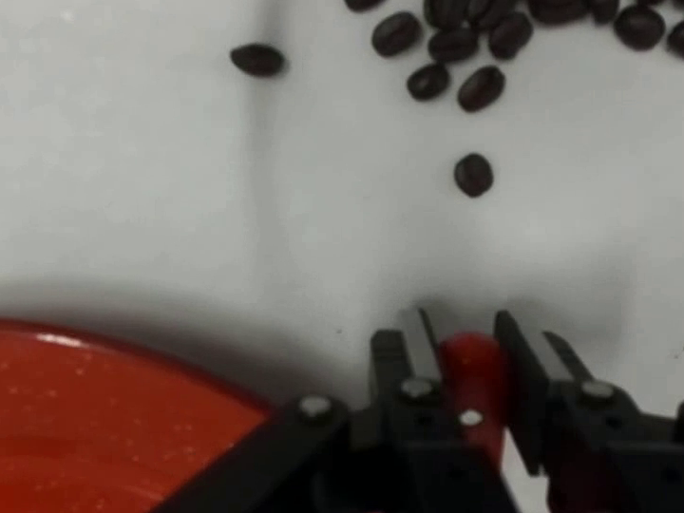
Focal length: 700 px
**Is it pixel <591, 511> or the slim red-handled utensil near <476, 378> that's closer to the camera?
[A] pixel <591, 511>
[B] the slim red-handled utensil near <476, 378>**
[A] pixel <591, 511>

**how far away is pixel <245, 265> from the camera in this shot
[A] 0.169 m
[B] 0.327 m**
[A] 0.169 m

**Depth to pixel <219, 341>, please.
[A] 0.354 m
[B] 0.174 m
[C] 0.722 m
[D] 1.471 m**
[B] 0.174 m

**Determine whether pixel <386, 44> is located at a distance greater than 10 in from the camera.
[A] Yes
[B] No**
[B] No

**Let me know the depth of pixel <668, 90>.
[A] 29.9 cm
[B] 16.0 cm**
[B] 16.0 cm

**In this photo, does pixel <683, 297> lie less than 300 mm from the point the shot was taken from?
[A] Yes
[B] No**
[A] Yes

